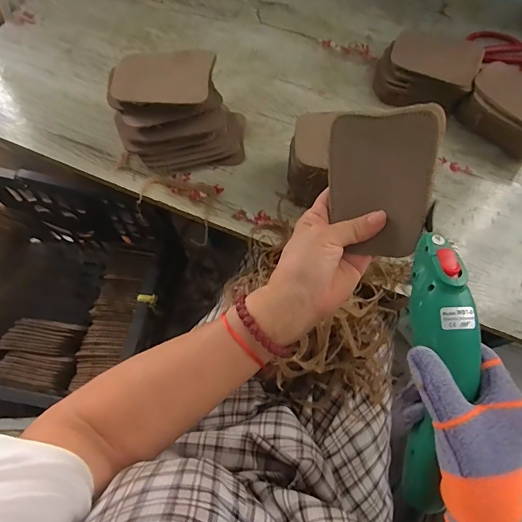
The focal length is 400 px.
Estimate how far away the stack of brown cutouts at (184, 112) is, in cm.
50.6
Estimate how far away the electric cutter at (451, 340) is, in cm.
30.9
